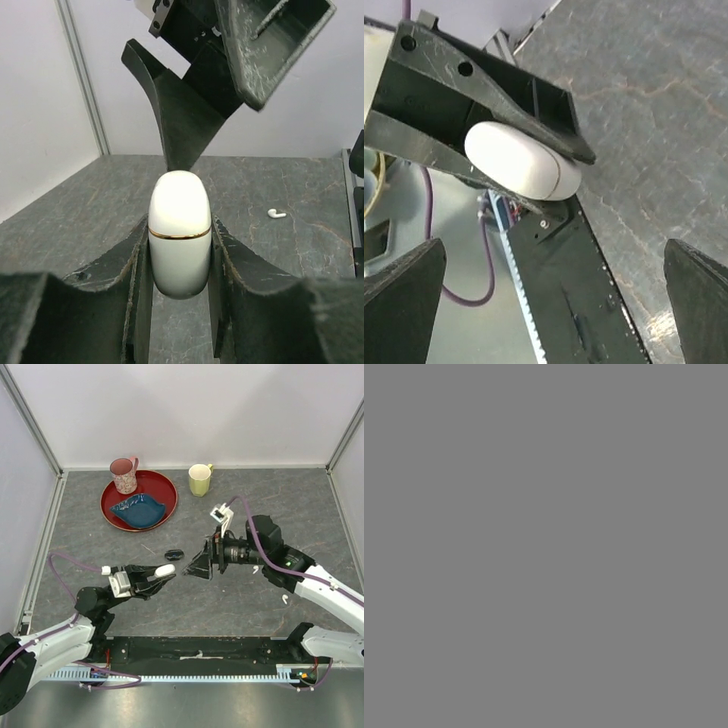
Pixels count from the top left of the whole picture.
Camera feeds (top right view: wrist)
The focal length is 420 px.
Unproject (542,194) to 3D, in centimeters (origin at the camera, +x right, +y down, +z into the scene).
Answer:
(-0.1, 0.6, 18.0)

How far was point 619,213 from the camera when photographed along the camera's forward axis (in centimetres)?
45.3

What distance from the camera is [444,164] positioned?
22.1cm

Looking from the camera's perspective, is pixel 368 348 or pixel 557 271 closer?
pixel 368 348

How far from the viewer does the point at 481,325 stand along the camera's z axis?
543mm

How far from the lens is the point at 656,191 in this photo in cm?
43.0

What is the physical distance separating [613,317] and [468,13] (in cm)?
54.3

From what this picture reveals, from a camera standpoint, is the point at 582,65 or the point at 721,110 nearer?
the point at 721,110

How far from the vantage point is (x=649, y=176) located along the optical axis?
442mm

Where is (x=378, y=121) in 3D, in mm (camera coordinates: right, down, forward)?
(-89, -32, 225)

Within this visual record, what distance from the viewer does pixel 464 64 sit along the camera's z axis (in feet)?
0.701

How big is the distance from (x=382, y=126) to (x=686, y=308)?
0.179 m

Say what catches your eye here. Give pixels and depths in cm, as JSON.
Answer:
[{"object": "case", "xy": [524, 161], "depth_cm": 17.6}]

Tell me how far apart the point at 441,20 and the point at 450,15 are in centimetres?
1.7

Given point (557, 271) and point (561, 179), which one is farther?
point (557, 271)

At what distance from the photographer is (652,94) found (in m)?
0.471

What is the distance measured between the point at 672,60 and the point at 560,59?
0.185 metres

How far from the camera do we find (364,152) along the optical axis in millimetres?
839
